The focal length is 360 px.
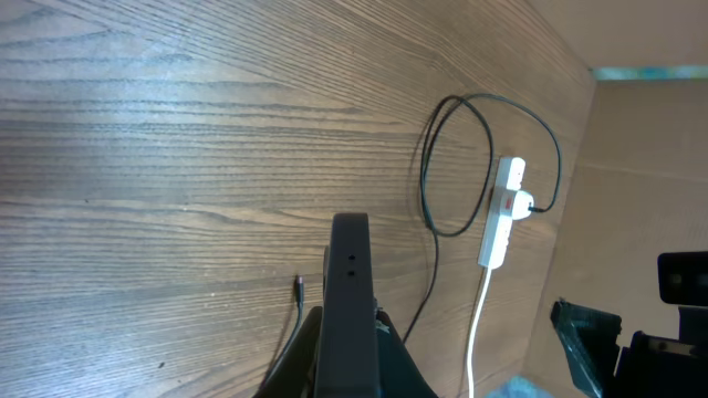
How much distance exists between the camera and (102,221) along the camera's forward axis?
0.264 metres

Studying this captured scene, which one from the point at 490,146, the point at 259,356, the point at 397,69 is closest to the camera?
the point at 259,356

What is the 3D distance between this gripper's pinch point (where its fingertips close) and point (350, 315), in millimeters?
21

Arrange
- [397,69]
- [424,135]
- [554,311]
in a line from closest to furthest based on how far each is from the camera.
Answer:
[554,311] → [397,69] → [424,135]

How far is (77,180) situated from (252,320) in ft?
0.669

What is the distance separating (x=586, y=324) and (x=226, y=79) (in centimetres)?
35.0

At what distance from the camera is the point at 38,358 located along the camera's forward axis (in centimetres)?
25.7

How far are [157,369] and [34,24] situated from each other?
277 mm

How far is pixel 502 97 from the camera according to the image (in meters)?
0.604

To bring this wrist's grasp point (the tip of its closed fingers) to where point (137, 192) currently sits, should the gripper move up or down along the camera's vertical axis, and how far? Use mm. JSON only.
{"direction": "up", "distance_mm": 39}

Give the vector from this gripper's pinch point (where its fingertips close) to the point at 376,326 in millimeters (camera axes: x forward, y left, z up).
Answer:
(-15, -6, 5)

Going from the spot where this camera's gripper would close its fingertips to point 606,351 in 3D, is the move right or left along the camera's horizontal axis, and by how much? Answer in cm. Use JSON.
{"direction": "right", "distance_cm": 19.8}

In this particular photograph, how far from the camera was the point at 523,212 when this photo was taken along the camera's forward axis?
62.8 centimetres

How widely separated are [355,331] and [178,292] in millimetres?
292

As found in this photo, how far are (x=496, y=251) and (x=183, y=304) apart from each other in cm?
53.3

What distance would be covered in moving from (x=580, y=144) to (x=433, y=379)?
0.678 meters

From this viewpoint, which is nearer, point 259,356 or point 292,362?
point 292,362

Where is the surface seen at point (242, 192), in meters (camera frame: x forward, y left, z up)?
(0.334, 0.105, 0.006)

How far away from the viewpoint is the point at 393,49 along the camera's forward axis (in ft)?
1.371

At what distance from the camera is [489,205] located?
65.3cm

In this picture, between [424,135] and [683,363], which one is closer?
[683,363]

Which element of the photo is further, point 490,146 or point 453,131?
point 490,146

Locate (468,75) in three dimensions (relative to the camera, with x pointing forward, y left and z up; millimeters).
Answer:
(527, -166, 182)

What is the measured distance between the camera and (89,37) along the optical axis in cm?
23.7

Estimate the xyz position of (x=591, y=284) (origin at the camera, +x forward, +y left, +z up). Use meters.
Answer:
(0.870, -0.576, -0.208)

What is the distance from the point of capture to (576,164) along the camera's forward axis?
0.908 m

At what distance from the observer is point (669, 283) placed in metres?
0.279
